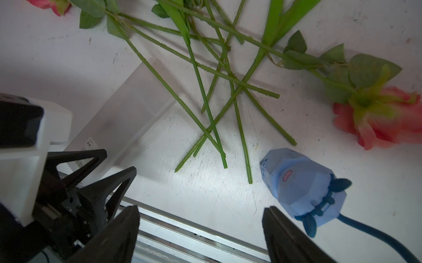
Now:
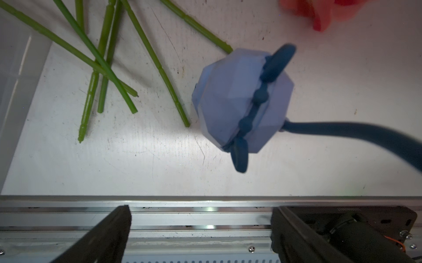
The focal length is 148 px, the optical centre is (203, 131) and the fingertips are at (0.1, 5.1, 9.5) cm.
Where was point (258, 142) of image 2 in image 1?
[321, 221]
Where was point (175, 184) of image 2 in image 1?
[227, 224]
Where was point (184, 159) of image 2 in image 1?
[240, 206]
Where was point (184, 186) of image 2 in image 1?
[234, 228]
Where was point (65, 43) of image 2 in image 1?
[191, 112]
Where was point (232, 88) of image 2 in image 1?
[312, 188]
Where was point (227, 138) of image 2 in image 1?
[302, 213]
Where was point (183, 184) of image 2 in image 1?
[234, 227]
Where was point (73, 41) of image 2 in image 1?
[195, 112]
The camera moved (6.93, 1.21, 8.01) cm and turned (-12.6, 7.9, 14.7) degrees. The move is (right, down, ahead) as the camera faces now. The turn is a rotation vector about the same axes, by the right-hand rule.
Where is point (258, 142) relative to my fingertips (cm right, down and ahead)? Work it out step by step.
Match in image 1: (321, 221)
Lens distortion: small
Corrected for the turn = (321, 221) rotated by (12.6, -7.9, -14.7) degrees = (295, 151)
Parallax in x = 295 - 258 = 37 px
Pixels from centre = 295 - 203 = 92 px
Depth = (focal length × move right - pixels from centre × move ahead) / parallax = (148 × 6.93 - 92 × 8.01) / 37 = (1025.64 - 736.92) / 37 = 288.72 / 37 = 7.8 cm
Right of the camera = (x - centre x) × depth / focal length = (258 - 203) × 7.8 / 148 = 2.9 cm
Down from the camera = (y - centre y) × depth / focal length = (142 - 131) × 7.8 / 148 = 0.6 cm
From the fingertips = (right, down, depth) - fingertips = (2.9, 0.6, 7.8) - (0.1, 5.1, 9.5) = (2.8, -4.5, -1.7) cm
If I closed now, would that point be between the fingertips? no
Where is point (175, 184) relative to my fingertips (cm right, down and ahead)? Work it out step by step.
Match in image 1: (227, 224)
Lens distortion: small
Corrected for the turn = (227, 224) rotated by (12.6, -7.9, -14.7) degrees = (221, 177)
Parallax in x = 221 - 175 = 46 px
Pixels from centre = 221 - 203 = 18 px
Depth = (focal length × move right - pixels from centre × move ahead) / parallax = (148 × 6.93 - 18 × 8.01) / 46 = (1025.64 - 144.18) / 46 = 881.46 / 46 = 19.2 cm
Right of the camera ≈ -3.8 cm
Down from the camera ≈ 6.6 cm
From the fingertips = (right, down, depth) - fingertips = (-3.8, 6.6, 19.2) - (0.1, 5.1, 9.5) = (-3.9, 1.5, 9.7) cm
If I closed now, would that point be between the fingertips? no
